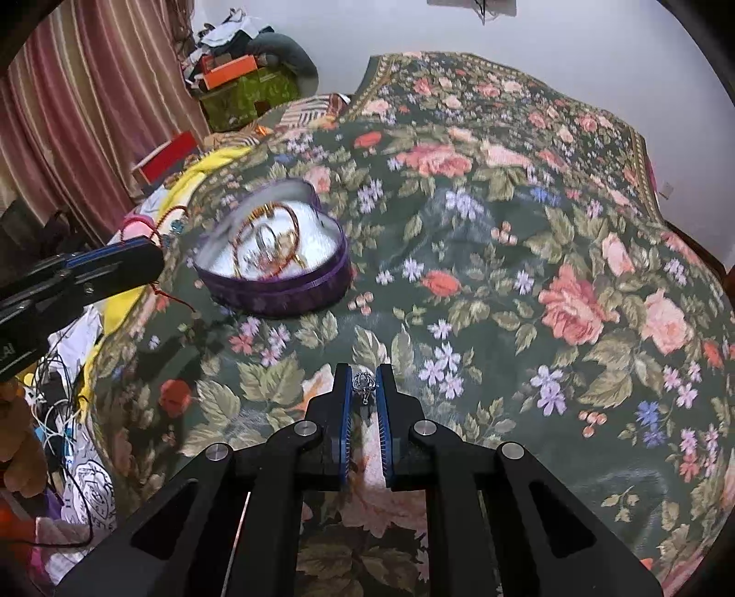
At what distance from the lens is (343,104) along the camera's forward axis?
83.5cm

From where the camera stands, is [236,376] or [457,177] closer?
[236,376]

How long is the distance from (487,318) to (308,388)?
11.0 centimetres

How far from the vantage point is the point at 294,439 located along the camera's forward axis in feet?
0.239

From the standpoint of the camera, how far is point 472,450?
68 millimetres

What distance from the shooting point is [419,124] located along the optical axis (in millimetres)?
452

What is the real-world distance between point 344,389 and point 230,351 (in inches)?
3.73

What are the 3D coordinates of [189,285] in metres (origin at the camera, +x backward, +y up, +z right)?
(-0.192, 0.014, -0.131)

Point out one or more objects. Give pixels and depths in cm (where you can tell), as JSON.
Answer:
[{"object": "purple heart-shaped tin", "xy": [275, 290], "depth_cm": 15.0}, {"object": "small silver ring", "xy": [363, 384]}, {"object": "floral bedspread", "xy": [551, 230], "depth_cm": 16.3}]

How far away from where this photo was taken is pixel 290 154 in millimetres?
283

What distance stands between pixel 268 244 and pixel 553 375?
0.190 m

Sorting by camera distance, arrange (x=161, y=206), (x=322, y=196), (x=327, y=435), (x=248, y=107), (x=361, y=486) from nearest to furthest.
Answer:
(x=327, y=435) < (x=361, y=486) < (x=322, y=196) < (x=161, y=206) < (x=248, y=107)

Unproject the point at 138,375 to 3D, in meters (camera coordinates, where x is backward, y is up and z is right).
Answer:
(-0.152, -0.051, -0.156)

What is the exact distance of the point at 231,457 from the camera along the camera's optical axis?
64mm

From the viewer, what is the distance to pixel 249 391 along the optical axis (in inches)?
5.70

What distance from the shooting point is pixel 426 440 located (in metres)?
0.073

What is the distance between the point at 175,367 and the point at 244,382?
53mm

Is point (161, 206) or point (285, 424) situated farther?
point (161, 206)
